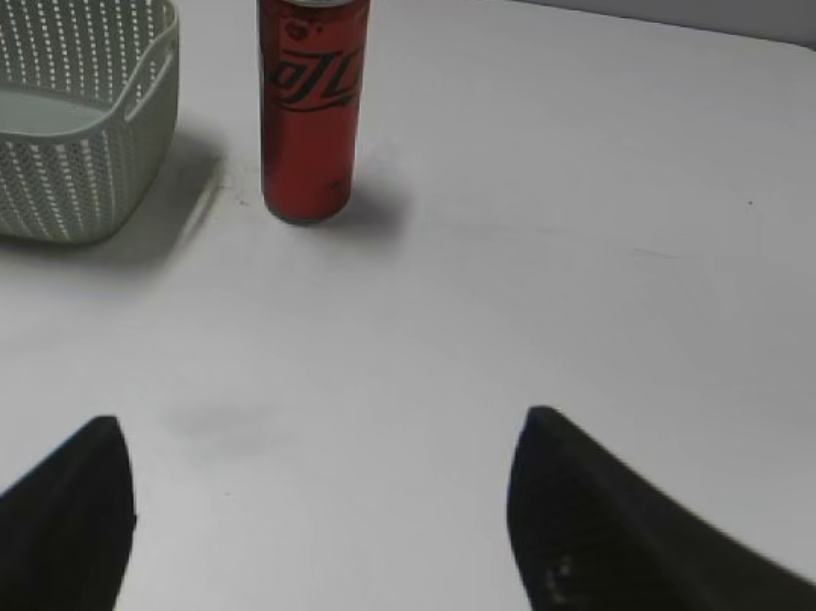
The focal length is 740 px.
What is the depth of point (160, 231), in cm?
43.5
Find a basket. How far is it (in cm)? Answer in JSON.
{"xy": [12, 106], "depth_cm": 49.4}
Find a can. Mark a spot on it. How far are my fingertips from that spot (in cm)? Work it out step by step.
Where the fingertips would meet: pixel (326, 474), depth ≈ 12.1 cm
Can: pixel (311, 20), depth ≈ 34.5 cm
Ahead = object depth − fingertip depth = 34.5 − 12.1 = 22.4 cm
Right of the fingertips ≈ -0.9 cm
Down from the fingertips ≈ -16.3 cm
Total distance = √(ahead² + right² + down²) = √(22.4² + (-0.9)² + (-16.3)²) = 27.7 cm
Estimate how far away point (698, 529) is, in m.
0.084
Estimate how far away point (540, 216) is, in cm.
46.0
